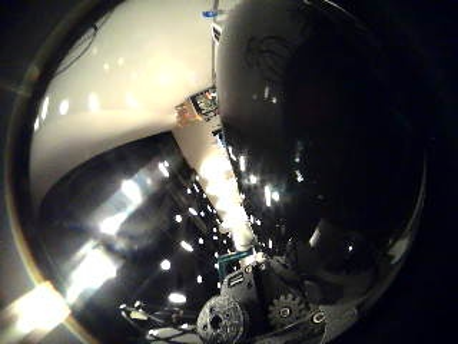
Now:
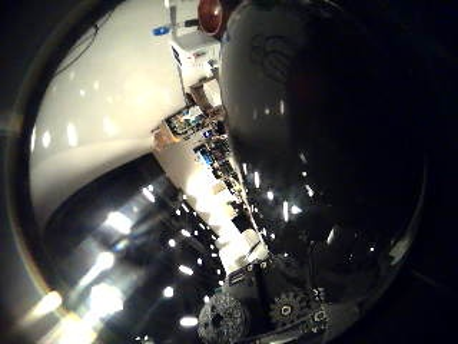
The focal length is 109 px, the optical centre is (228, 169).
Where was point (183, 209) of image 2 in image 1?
[194, 189]
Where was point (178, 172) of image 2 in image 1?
[194, 153]
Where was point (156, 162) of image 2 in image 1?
[174, 141]
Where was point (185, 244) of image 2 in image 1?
[190, 222]
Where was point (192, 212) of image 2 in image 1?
[202, 193]
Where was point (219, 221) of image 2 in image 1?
[226, 206]
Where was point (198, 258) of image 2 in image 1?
[200, 238]
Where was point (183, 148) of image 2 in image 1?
[204, 128]
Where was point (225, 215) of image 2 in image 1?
[232, 202]
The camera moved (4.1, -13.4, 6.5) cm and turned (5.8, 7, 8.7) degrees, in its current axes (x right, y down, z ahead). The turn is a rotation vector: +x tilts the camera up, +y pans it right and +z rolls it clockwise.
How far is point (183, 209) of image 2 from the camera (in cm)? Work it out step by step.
Same point in image 1: (194, 189)
Lens distortion: small
With the camera's turn undone = (194, 189) rotated by (-5.8, -7, -8.7) degrees = (182, 208)
Shift in x = 182 - 183 = -1 px, too small to triangulate
Depth ~ 521.0 cm
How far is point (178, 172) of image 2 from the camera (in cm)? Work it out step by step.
Same point in image 1: (194, 153)
Lens distortion: small
With the camera's turn undone = (194, 153) rotated by (-5.8, -7, -8.7) degrees = (178, 170)
Shift in y = 170 - 172 = -2 px, too small to triangulate
Depth ~ 534.4 cm
